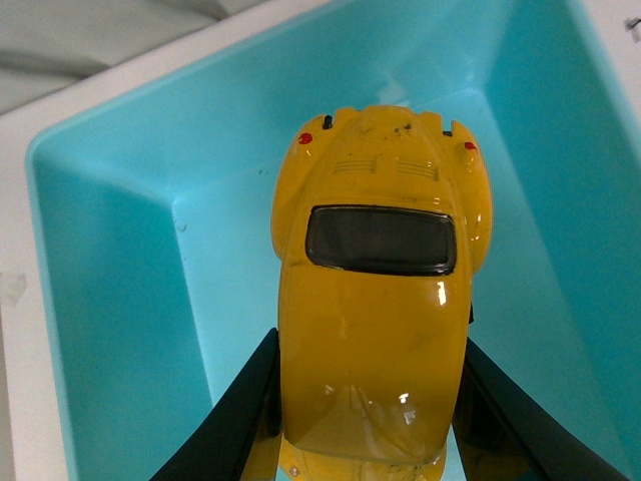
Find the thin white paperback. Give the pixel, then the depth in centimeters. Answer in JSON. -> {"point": null, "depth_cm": null}
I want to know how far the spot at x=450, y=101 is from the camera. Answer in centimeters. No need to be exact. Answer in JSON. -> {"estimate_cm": 24}
